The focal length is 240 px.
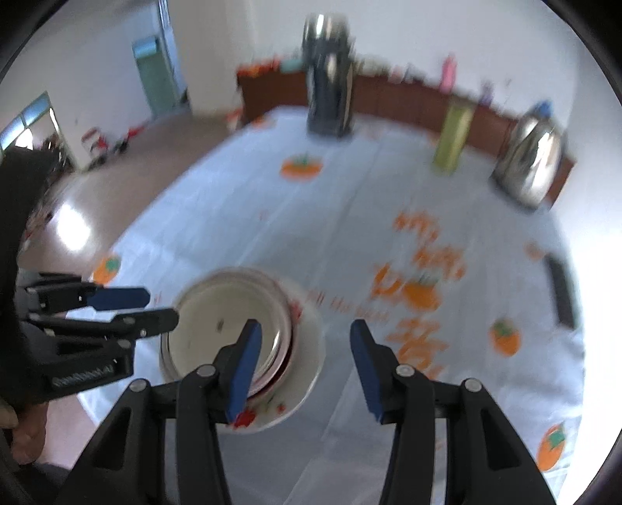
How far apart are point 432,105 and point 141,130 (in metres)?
5.67

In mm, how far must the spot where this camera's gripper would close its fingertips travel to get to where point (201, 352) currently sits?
92

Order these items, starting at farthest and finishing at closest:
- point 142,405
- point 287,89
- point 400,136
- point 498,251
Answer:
point 287,89
point 400,136
point 498,251
point 142,405

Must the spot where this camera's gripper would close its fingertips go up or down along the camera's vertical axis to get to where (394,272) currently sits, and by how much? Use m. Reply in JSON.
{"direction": "up", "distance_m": 0.028}

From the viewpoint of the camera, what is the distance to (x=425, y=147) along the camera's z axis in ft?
1.76

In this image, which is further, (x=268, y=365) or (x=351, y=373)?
(x=351, y=373)

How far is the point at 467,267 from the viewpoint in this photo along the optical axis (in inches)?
11.94

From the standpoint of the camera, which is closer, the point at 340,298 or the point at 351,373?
the point at 351,373

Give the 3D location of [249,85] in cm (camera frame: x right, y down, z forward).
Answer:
(-62.4, -205.4, 208.6)

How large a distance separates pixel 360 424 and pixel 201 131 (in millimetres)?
3851

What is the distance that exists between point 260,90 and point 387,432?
2.92 metres

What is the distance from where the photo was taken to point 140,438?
0.136 feet

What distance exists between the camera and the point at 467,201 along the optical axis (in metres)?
0.40

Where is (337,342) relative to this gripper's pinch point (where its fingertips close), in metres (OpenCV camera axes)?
(0.036, 0.049, 0.128)

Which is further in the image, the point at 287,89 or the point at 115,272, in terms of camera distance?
the point at 287,89

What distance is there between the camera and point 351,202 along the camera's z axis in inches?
15.66

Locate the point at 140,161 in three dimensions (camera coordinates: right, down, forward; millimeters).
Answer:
(-2363, -1515, 2604)

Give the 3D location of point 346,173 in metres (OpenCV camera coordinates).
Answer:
(0.087, -0.188, 0.454)

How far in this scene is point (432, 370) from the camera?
8.83 inches

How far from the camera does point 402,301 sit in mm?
281

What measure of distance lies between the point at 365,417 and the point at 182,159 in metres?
3.02

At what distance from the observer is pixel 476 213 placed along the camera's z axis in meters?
0.37

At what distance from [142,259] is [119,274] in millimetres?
59

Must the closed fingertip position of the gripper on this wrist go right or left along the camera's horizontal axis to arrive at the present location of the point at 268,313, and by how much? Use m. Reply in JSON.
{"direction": "left", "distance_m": 0.028}

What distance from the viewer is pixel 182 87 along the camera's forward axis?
4.26 metres

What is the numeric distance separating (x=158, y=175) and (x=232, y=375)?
114.90 inches

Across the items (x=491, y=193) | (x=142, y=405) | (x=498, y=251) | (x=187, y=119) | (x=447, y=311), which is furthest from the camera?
(x=187, y=119)
